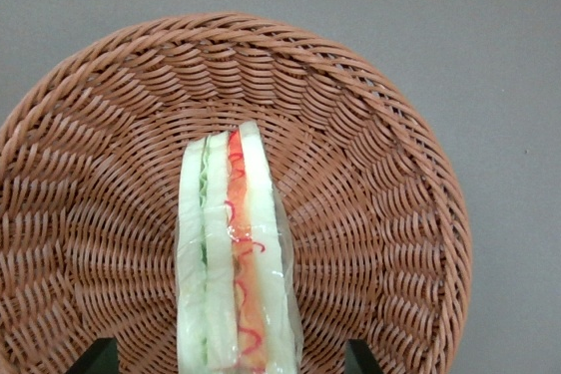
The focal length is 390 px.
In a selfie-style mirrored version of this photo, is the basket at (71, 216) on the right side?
yes
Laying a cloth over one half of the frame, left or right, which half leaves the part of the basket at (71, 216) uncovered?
right
